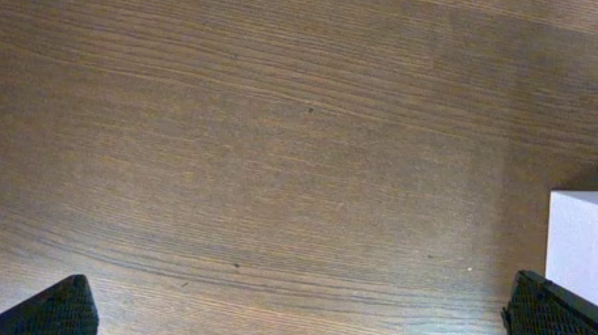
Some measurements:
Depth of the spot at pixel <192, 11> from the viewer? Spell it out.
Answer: Fourteen inches.
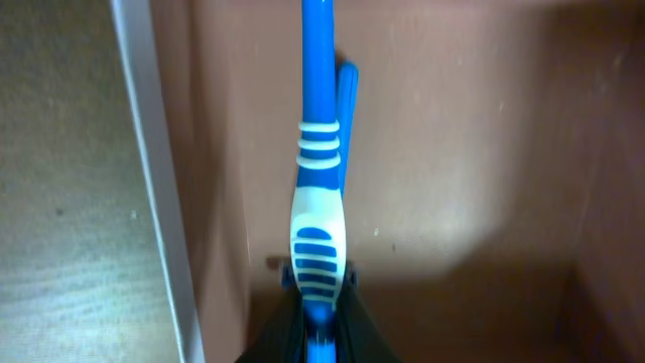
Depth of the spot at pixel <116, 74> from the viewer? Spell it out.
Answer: Six inches.
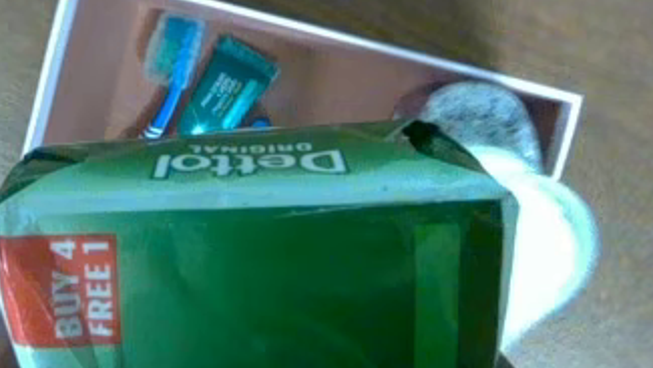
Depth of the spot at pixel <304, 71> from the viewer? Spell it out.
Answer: Thirteen inches.
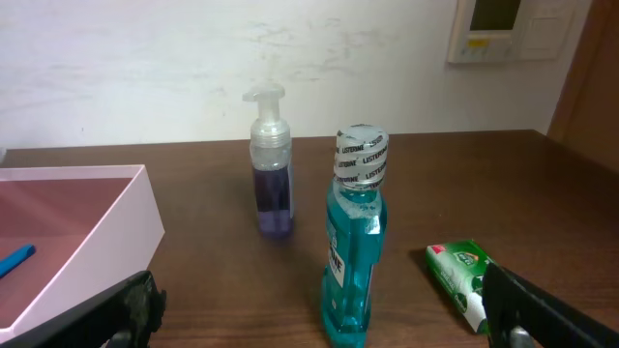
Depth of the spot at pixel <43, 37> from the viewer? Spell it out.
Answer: Twenty inches.
